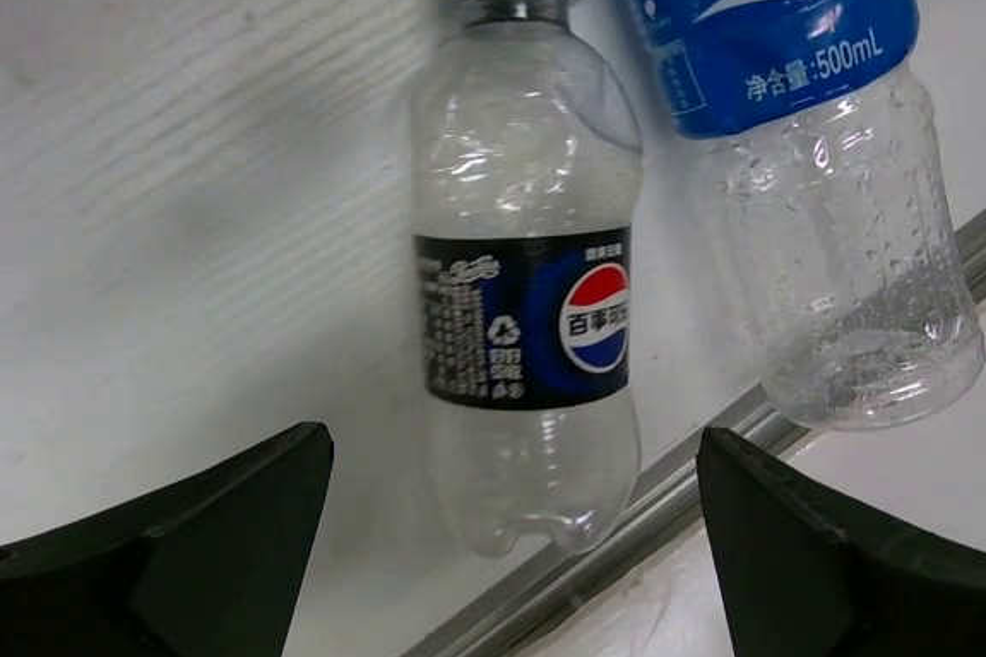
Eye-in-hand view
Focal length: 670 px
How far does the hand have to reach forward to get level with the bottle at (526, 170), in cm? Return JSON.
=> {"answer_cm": 4.3}
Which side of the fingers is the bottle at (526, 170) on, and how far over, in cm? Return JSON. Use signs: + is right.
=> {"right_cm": 0.3}
